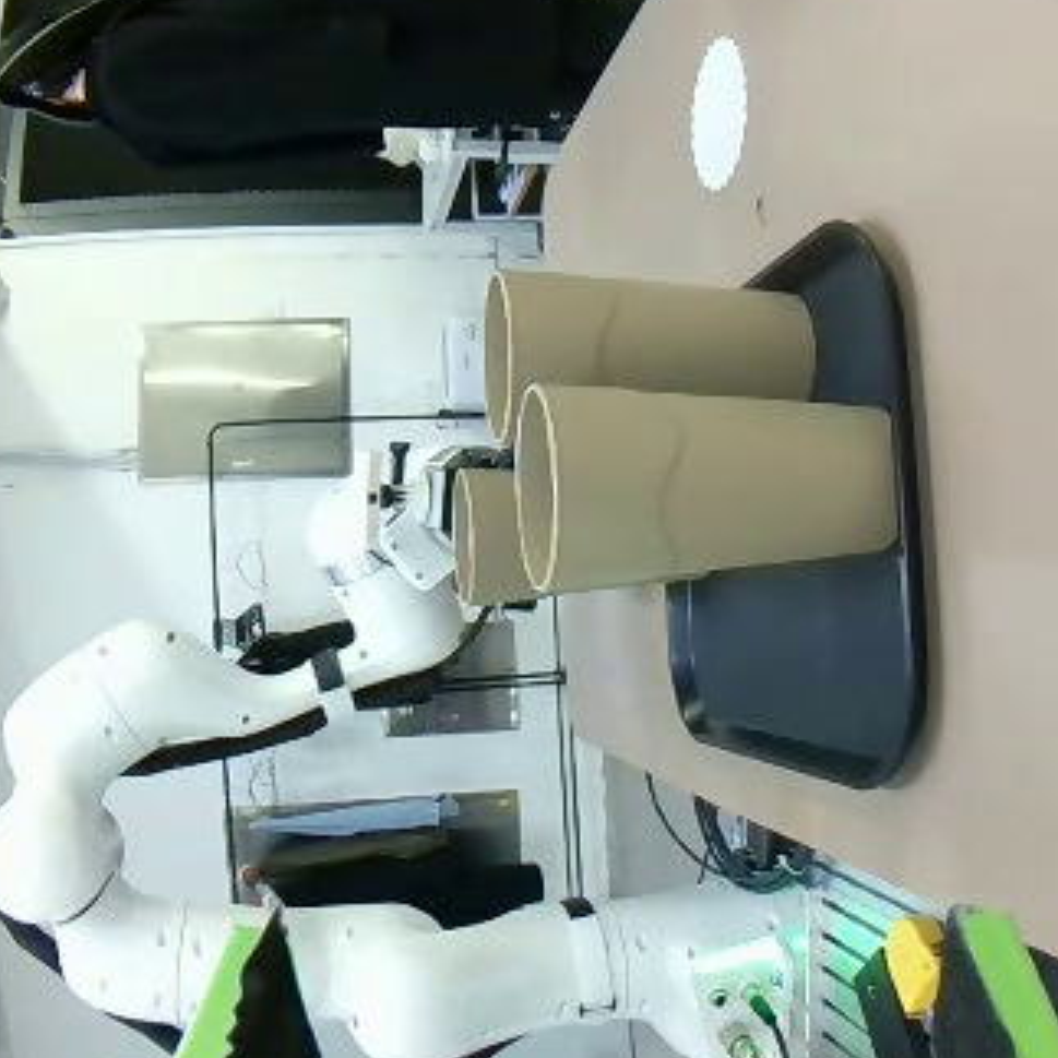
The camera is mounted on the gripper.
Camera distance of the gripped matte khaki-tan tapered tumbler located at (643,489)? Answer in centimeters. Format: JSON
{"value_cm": 46}
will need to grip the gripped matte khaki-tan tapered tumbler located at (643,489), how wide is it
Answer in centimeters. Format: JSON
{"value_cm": 7}
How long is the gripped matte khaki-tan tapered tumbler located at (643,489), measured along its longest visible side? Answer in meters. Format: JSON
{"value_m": 0.17}
